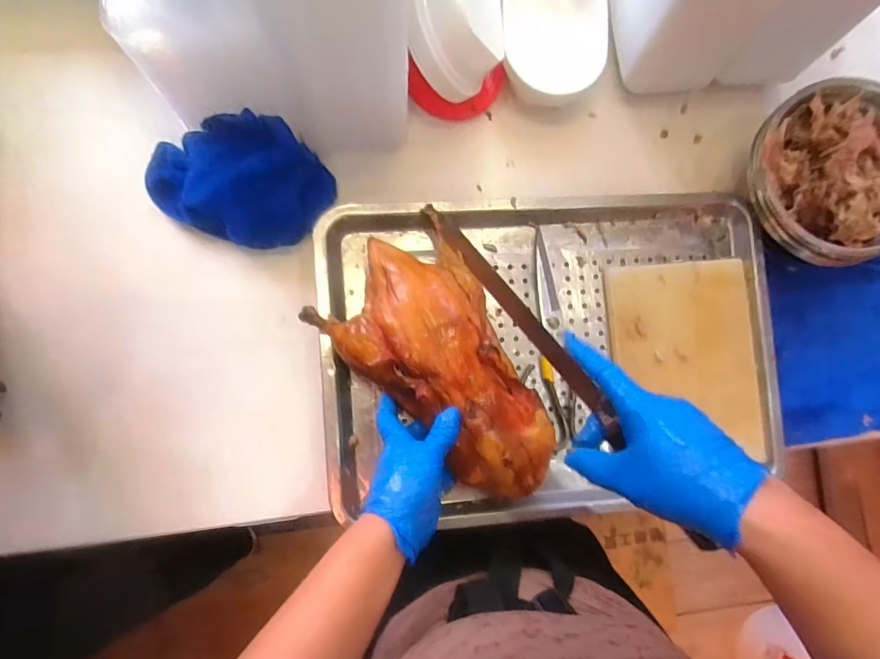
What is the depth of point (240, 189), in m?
0.455
